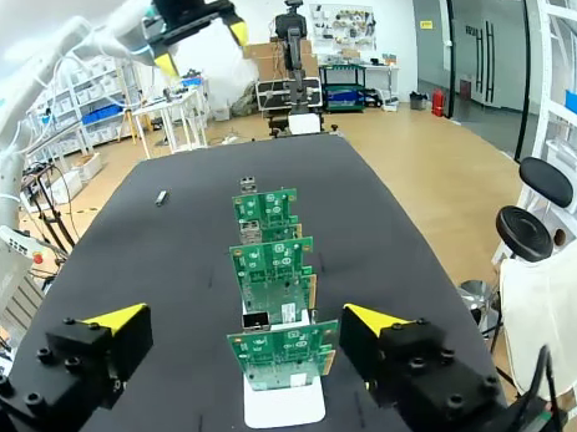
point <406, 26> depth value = 3373 mm
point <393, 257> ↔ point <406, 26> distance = 4923 mm
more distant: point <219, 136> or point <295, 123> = point <219, 136>
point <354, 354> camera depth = 92 mm
